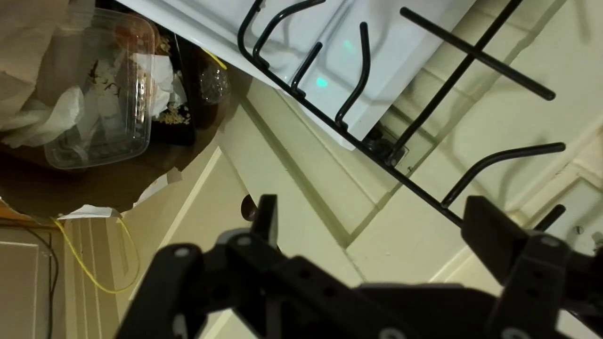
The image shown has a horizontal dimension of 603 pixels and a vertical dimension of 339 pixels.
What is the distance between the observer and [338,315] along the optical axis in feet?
0.24

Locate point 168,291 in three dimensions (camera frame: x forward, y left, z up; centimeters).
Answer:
(9.0, 3.5, -3.1)

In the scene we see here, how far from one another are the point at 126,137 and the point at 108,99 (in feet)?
0.23

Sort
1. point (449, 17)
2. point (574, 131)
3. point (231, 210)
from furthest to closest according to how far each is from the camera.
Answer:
point (231, 210) → point (449, 17) → point (574, 131)

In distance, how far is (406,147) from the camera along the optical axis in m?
0.41

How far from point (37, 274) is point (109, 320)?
0.38 m

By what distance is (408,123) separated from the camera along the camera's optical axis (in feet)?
1.38

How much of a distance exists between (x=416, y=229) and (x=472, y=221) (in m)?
0.24

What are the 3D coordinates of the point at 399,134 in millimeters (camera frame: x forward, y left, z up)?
(423, -117, 44)

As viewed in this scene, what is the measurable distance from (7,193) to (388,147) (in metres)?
0.45

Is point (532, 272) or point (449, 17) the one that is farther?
point (449, 17)

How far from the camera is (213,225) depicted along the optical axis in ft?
2.91

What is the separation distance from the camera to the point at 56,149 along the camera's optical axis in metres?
0.48

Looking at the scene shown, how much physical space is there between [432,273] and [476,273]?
0.04m

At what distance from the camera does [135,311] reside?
83 millimetres

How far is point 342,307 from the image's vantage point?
78 mm

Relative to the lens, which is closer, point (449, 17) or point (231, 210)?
point (449, 17)

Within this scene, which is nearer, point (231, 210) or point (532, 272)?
point (532, 272)

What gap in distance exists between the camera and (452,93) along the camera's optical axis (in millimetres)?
403

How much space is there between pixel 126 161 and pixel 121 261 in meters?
0.91

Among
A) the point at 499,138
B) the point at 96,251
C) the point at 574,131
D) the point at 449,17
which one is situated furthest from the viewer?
the point at 96,251

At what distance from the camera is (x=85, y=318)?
3.821 feet

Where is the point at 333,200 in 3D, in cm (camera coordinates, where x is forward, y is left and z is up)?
(48.7, -4.2, -4.2)
